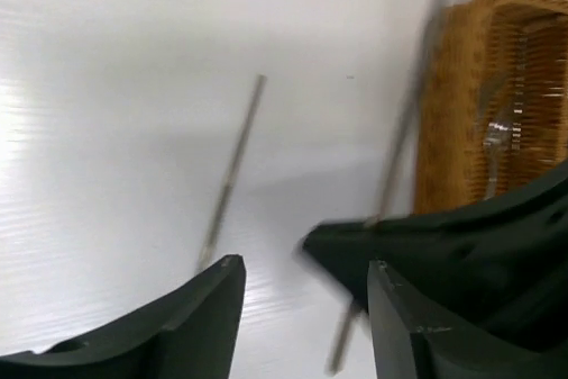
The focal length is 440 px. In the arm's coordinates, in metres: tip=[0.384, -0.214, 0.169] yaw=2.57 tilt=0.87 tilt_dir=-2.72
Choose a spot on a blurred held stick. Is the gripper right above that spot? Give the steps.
Blurred held stick: pixel (394, 156)
Spot straight below the gripper: (180, 205)
Error right in the image ~ 0.173 m
Error up in the image ~ 0.025 m
Image right, in the arm's axes = (cos(yaw), sin(yaw)) = (cos(2.57), sin(2.57)) = (-0.841, 0.541)
Image up, in the arm's axes = (-sin(yaw), cos(yaw)) = (-0.541, -0.841)
Move = error right * image right + error up * image up = 0.173 * (-0.841, 0.541) + 0.025 * (-0.541, -0.841) = (-0.159, 0.073) m
Goal = tip + move = (0.384, -0.214) + (-0.159, 0.073) = (0.225, -0.141) m
Length of the move = sqrt((-0.159)**2 + 0.073**2) = 0.175 m
Lined up (within 0.02 m)? 0.175 >= 0.02, so no
